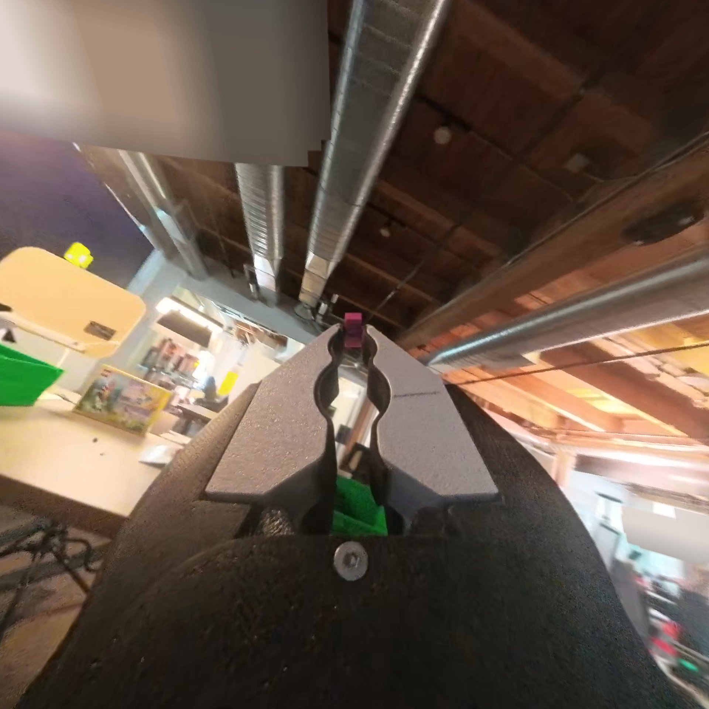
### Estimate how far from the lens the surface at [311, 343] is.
Somewhere near 0.12 m.

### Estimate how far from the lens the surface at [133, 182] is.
Somewhere near 3.34 m.

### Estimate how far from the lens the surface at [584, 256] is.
Somewhere near 2.22 m.

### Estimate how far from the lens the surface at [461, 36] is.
Somewhere near 1.82 m.

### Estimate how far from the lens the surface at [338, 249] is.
Somewhere near 3.31 m.

